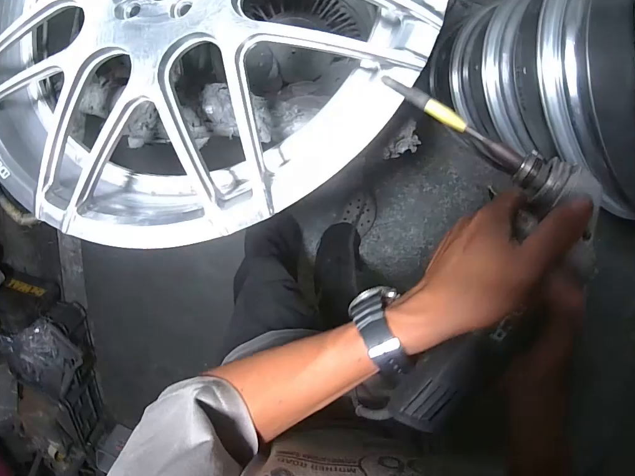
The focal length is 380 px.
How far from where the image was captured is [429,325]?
0.246 metres

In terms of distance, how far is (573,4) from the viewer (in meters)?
0.380

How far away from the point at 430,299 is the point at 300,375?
0.105 meters

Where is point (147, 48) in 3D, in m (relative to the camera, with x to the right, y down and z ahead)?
(-0.171, -0.185, 0.318)

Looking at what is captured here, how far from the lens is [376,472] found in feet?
0.827

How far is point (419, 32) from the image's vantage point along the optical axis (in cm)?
27.6

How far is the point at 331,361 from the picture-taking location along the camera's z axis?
0.845 ft

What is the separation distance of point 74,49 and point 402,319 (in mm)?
405

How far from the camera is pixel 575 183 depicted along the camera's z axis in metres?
0.227

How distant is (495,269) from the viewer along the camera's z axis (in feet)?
0.770

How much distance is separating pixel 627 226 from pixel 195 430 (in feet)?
4.992

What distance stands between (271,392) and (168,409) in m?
0.086

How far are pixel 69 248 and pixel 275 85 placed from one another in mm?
1031

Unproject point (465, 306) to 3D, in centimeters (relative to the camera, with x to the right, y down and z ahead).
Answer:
(9.8, 4.7, 24.0)

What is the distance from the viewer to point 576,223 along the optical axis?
21.4 centimetres

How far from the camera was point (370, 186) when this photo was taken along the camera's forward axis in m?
1.133

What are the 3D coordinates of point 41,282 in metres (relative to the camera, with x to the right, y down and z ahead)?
(-1.135, 0.197, 1.267)
